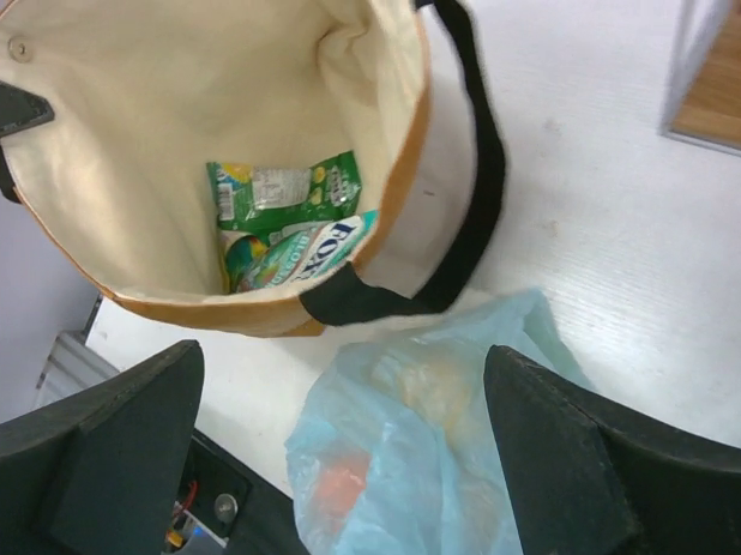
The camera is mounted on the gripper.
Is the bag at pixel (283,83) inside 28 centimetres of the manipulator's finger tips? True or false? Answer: False
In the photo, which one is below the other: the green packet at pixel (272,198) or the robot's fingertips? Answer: The robot's fingertips
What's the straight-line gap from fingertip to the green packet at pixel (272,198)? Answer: 39.5 centimetres
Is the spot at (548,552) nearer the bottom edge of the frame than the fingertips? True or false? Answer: True
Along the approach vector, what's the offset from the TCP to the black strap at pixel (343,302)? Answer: 8.2 centimetres
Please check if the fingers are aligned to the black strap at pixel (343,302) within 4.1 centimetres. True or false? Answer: False
